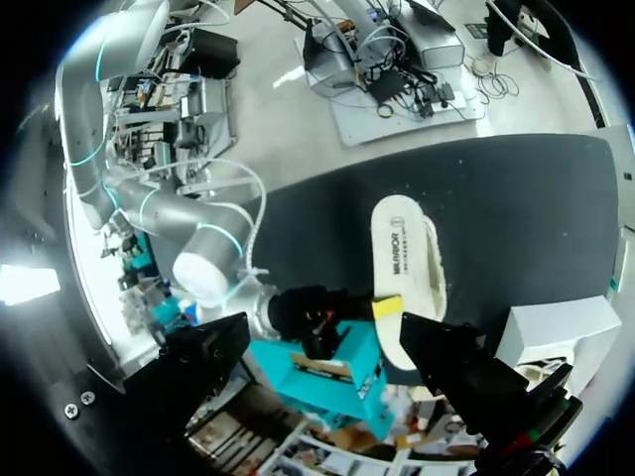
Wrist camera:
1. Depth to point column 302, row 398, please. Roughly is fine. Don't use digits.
Sixty centimetres.
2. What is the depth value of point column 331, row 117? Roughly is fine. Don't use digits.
One hundred twelve centimetres.
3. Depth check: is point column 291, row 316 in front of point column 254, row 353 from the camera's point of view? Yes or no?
Yes.
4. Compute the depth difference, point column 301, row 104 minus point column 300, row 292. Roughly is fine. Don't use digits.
Eighty-nine centimetres.
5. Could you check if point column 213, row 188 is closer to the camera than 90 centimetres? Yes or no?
No.
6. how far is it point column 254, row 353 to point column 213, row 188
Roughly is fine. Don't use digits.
One hundred seven centimetres.
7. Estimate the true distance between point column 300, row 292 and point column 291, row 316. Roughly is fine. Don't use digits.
Four centimetres.
